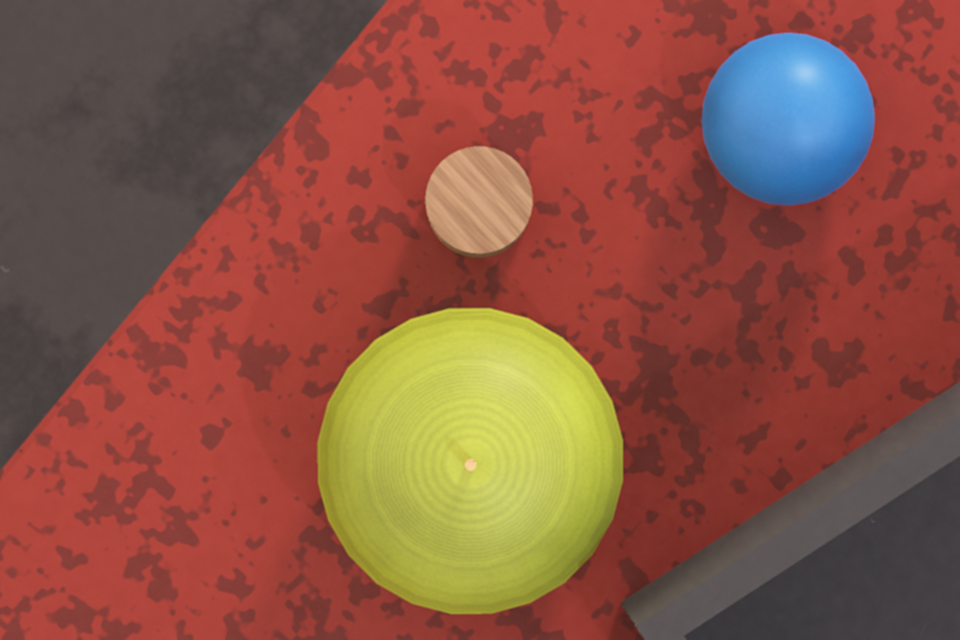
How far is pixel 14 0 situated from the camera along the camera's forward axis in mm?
1500

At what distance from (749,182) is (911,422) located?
0.237 ft

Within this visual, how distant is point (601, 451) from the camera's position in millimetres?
738

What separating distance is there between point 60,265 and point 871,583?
2.544 feet

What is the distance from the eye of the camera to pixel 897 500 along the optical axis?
79.0cm

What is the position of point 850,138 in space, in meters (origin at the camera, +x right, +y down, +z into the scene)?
(0.090, -0.044, 0.758)

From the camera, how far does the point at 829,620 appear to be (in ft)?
2.589

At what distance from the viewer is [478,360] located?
2.398 ft

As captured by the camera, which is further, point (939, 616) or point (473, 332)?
point (939, 616)

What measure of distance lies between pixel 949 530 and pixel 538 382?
12.7 cm

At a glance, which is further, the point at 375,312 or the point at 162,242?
the point at 162,242

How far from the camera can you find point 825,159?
0.756 meters

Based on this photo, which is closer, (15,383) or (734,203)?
(734,203)

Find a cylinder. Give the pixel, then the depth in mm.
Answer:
(478, 201), 768 mm

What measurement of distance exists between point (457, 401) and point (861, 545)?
0.126m

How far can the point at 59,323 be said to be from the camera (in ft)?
4.911

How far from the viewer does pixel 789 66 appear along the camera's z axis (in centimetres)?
75.5

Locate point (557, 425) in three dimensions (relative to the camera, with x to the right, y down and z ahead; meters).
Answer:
(0.018, 0.025, 0.730)
